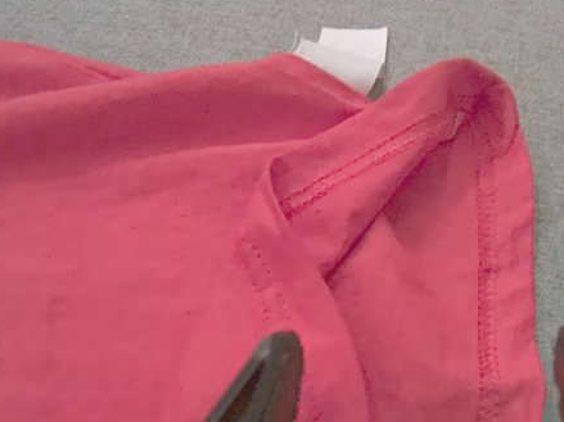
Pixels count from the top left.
**Question:** Say which is more distant from the camera: the point at 159,367 or the point at 112,117.
**Answer:** point at 112,117

**Question:** Please tell me the depth of the point at 271,33 as seen from the camera. In m, please. Just the number.
**Answer:** 0.250

**Question:** Depth estimate for the point at 134,28, please. In m, please. Just the number.
**Answer:** 0.258

